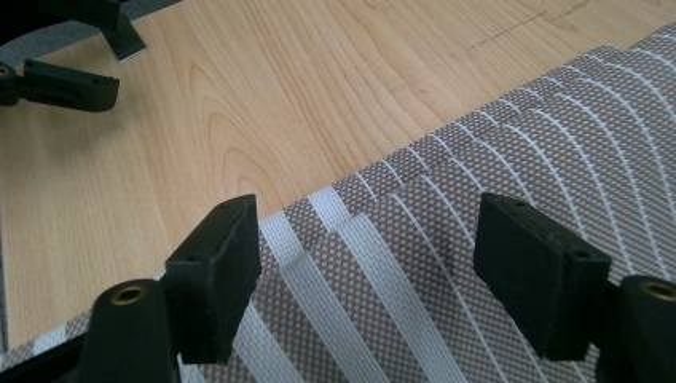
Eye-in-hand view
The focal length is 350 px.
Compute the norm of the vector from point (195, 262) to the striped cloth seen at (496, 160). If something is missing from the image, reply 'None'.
Roughly 119 millimetres.

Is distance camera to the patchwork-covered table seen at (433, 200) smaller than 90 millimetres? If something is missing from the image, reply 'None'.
None

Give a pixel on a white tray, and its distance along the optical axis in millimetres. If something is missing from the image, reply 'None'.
None

